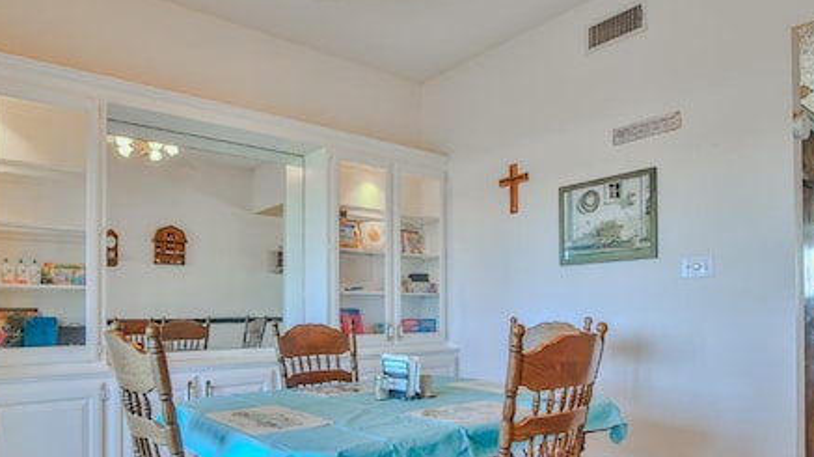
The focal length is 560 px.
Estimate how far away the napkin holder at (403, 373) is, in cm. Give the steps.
Opposite edges: (401, 354), (401, 398)
Physical span: about 17.6 cm
Span in pixels = 398 - 354 = 44 px
Distance from the camera = focal length * physical span / span in pixels = 560 * 17.6 / 44 = 224.0 cm
